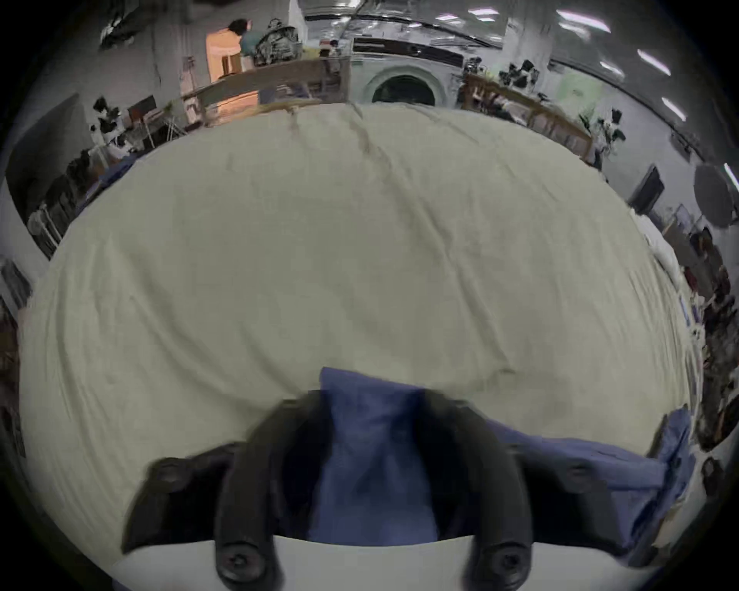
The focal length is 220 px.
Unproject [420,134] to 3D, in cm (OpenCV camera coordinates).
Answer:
(8.3, -26.4, 28.9)

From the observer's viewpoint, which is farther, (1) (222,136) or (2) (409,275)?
(1) (222,136)

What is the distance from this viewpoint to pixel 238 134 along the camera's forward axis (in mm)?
300

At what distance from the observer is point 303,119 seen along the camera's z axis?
332mm

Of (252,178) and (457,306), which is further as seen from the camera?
(252,178)

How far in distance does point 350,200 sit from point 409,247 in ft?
0.229

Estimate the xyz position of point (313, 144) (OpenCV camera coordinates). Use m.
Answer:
(-0.077, -0.207, 0.246)

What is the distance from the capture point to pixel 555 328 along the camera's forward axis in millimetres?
124

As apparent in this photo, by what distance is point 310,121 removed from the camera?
31.7cm

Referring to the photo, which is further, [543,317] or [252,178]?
[252,178]

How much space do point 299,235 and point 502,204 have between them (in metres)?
0.205

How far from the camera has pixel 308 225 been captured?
6.17 inches

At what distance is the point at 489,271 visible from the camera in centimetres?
14.5

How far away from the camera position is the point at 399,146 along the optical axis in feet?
0.822

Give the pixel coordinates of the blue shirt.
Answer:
(372, 439)

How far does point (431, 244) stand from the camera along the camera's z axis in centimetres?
15.3

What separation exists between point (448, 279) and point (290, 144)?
28.2cm

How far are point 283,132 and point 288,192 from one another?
21.5 centimetres
